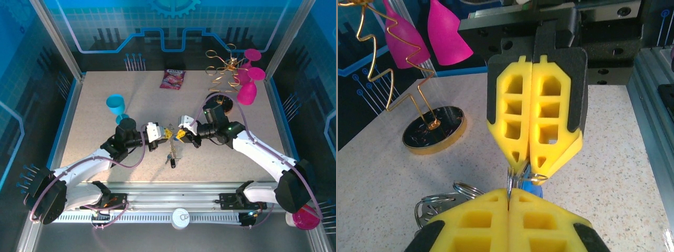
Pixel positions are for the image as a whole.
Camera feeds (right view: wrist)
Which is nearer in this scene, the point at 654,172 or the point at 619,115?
the point at 654,172

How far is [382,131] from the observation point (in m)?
0.56

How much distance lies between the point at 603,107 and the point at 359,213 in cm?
51.1

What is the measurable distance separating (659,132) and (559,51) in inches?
13.95

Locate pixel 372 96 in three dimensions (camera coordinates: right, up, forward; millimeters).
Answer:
(-412, 89, 622)

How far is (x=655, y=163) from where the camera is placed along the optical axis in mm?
309

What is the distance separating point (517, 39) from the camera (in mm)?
113

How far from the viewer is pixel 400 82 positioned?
2.384ft

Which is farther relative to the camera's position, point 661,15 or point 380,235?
point 661,15

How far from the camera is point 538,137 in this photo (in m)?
0.11

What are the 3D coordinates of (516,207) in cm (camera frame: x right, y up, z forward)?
(0.4, -2.9, 7.3)

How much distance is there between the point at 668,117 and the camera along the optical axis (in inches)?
14.60

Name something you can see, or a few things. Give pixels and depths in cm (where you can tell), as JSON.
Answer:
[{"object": "gold wire rack", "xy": [432, 126]}, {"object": "blue key", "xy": [532, 186], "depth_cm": 11.2}]

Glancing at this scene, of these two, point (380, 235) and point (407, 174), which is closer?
point (380, 235)

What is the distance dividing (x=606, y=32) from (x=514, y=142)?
80 millimetres

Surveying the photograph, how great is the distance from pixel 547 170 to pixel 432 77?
2.606 ft

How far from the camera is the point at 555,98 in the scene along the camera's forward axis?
0.323ft

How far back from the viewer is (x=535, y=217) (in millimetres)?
73
